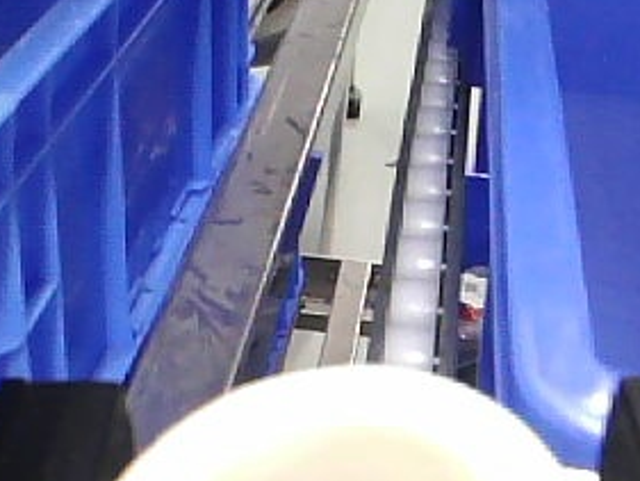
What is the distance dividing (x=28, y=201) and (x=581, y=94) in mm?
416

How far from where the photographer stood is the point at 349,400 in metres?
0.112

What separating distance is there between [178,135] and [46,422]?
42.0 cm

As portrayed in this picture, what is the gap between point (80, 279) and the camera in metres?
0.391

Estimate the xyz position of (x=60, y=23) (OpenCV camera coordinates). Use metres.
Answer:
(-0.080, -0.067, 0.347)

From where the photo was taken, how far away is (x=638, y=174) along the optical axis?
600mm

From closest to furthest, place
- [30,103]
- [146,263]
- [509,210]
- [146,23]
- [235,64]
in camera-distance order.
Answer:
1. [509,210]
2. [30,103]
3. [146,23]
4. [146,263]
5. [235,64]

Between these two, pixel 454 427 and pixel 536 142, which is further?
pixel 536 142

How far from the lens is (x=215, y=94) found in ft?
1.879

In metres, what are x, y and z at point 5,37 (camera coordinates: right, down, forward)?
(-0.190, -0.123, 0.684)

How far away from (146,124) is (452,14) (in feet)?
1.067

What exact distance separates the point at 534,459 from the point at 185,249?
41.3cm

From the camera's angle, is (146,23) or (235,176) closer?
(146,23)

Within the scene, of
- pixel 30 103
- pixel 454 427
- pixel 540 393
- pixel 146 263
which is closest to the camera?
pixel 454 427

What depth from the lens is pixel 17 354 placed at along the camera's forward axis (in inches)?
13.05

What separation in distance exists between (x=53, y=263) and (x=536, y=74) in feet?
0.517

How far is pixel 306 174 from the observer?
1.891ft

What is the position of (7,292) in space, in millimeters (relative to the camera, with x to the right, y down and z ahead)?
(-88, 14, 325)

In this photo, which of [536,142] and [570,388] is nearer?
[570,388]

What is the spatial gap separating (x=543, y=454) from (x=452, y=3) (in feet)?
2.140

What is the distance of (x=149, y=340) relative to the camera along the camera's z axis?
453 millimetres

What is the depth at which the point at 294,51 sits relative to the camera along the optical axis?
692 millimetres

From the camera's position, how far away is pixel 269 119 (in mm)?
609
